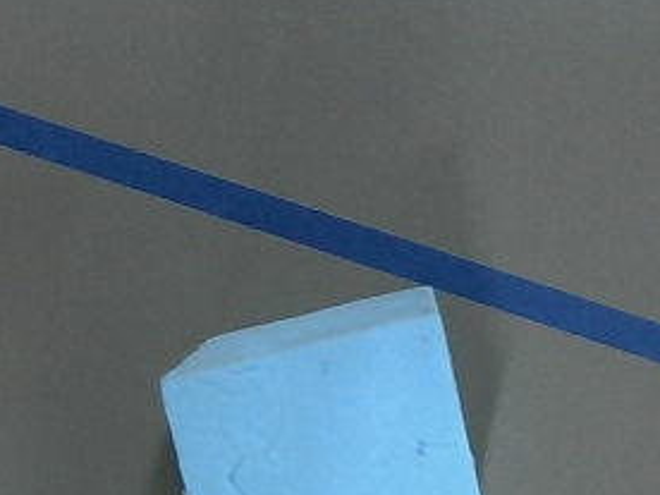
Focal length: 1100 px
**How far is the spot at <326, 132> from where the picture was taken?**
roughly 291 mm

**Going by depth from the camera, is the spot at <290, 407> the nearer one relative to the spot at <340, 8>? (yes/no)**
yes

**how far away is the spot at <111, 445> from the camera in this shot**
roughly 302 mm

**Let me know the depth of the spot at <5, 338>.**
roughly 302 mm

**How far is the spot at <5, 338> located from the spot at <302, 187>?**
roughly 88 mm

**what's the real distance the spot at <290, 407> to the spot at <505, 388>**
roughly 78 mm

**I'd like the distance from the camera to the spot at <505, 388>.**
roughly 294 mm

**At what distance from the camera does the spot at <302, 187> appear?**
roughly 293 mm

